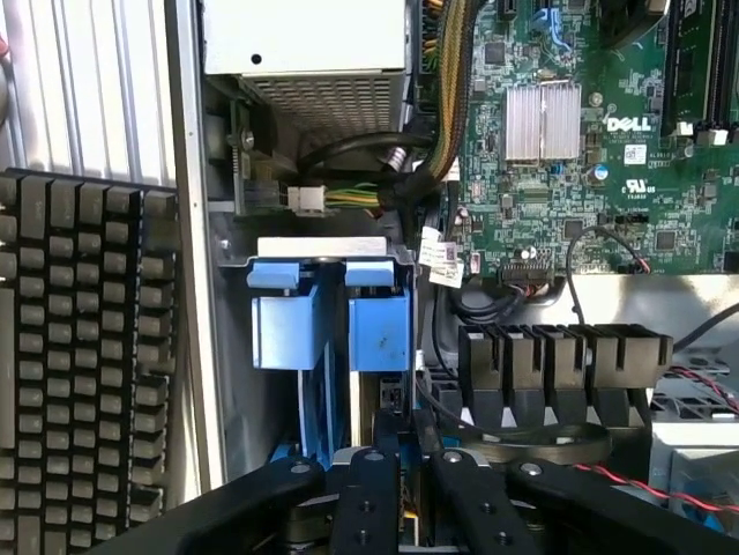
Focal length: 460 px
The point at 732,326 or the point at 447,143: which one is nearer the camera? point at 447,143
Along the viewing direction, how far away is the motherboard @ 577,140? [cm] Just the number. 27.1
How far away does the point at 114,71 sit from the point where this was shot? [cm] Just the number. 30.8
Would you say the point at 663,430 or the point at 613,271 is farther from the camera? point at 613,271
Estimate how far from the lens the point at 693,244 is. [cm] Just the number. 28.7
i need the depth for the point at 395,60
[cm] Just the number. 13.8
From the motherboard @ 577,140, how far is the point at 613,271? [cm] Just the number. 8.7
